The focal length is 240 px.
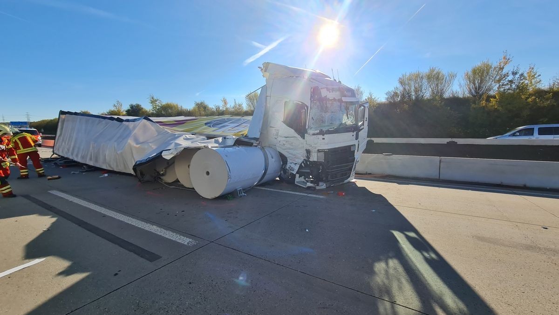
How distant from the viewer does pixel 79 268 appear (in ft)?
9.82

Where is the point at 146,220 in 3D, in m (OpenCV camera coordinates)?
(-2.51, 1.18, 4.61)

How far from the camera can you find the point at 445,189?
6.95 metres

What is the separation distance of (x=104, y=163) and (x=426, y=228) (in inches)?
386

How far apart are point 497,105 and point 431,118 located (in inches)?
186

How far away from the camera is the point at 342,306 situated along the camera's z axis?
2324 millimetres

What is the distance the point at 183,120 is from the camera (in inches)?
505

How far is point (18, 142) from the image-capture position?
8266 millimetres

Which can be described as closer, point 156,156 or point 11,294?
point 11,294

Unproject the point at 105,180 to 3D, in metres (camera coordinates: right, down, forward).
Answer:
(-5.89, 0.77, 8.31)

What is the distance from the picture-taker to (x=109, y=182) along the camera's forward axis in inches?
316

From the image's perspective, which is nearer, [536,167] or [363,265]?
[363,265]

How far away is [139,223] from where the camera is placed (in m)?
4.46

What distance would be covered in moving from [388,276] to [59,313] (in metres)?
3.32

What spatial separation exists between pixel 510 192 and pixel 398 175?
3.07m

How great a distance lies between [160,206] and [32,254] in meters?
2.21

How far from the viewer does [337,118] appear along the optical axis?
6.86 m

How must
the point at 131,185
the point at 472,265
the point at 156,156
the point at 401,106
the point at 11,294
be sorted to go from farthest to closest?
the point at 401,106 > the point at 131,185 > the point at 156,156 > the point at 472,265 > the point at 11,294

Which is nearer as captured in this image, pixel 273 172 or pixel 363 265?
pixel 363 265

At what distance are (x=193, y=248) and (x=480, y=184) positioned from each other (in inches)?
336

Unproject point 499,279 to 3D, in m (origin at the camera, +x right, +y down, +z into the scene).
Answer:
(2.45, 1.36, 2.73)

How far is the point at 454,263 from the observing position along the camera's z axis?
307 cm

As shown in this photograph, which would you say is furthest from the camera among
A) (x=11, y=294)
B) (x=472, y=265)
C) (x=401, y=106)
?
(x=401, y=106)
